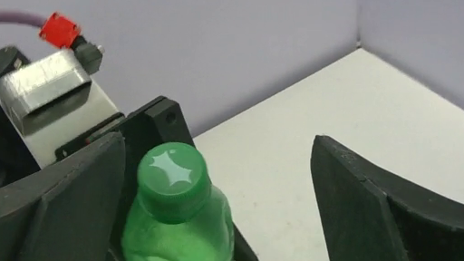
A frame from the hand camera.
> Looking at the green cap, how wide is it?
0.032 meters.
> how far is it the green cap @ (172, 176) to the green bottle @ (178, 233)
0.034 meters.
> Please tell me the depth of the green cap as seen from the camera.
0.175 meters.
